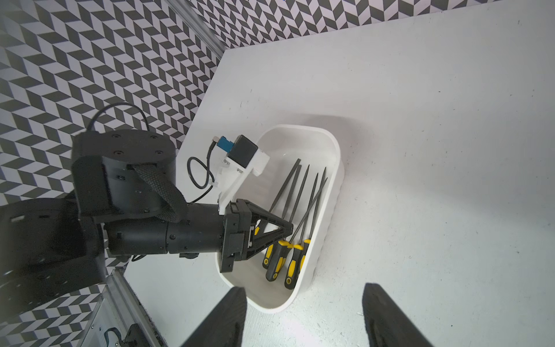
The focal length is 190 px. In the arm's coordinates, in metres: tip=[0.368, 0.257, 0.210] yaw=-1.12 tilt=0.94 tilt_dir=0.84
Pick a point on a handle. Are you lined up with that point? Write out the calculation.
Handle: pixel (282, 248)
Where the gripper would land, going straight down: (359, 273)
Gap right in the image ≈ -0.109 m
Gap up in the image ≈ 0.030 m
Image right, in the arm's axes = (cos(yaw), sin(yaw)) = (cos(-1.12), sin(-1.12)) = (0.436, -0.900)
Image up, in the arm's axes = (-sin(yaw), cos(yaw)) = (0.900, 0.436)
Move = gap right × image right + gap up × image up = -0.109 × (0.436, -0.900) + 0.030 × (0.900, 0.436) = (-0.021, 0.111) m
Goal = tip + move = (0.368, 0.257) + (-0.021, 0.111) = (0.347, 0.368) m
Length of the move = √((-0.021)² + 0.111²) = 0.113 m
Lined up (within 0.02 m)? 0.113 ≥ 0.02, so no
